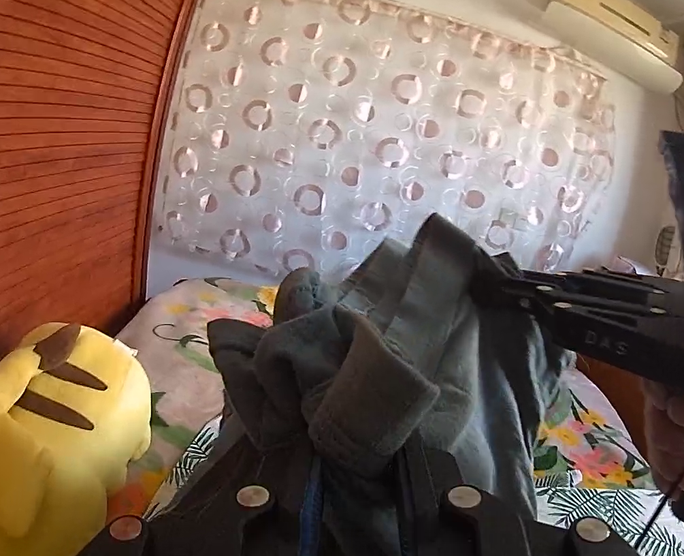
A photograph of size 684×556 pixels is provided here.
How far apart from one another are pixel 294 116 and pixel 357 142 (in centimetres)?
30.6

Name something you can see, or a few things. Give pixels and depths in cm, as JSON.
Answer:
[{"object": "slatted wooden wardrobe", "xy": [30, 130], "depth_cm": 49.9}]

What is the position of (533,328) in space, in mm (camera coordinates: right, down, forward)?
(89, 23, 183)

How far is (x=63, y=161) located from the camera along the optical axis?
61.5 centimetres

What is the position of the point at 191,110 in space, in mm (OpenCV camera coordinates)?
(-696, -787, 1774)

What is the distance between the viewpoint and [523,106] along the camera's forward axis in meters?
1.755

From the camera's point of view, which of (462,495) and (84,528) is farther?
(84,528)

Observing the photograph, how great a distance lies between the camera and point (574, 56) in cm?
167.6

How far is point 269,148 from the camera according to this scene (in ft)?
6.010

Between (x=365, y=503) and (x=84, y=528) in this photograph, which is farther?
(x=84, y=528)

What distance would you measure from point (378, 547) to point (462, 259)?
0.135 meters

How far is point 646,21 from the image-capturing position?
142.7cm

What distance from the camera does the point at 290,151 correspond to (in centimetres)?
183.6

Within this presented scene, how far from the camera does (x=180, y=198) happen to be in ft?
6.194

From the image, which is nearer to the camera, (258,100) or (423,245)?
(423,245)

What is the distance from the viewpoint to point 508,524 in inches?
2.55

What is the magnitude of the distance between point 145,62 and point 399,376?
98.2 cm

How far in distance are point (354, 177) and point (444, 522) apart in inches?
73.32
